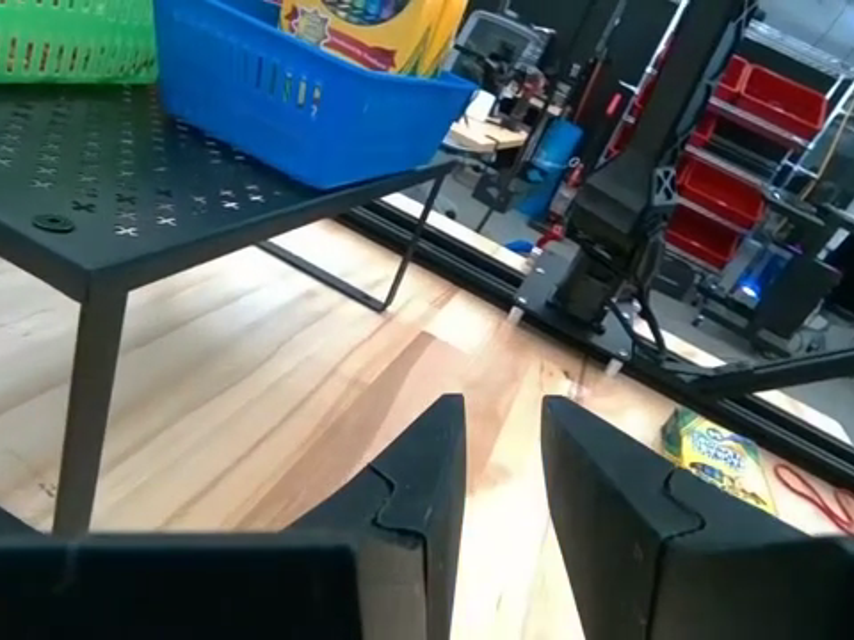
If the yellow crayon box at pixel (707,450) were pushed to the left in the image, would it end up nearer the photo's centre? yes
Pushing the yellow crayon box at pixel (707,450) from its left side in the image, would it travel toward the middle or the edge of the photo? the edge
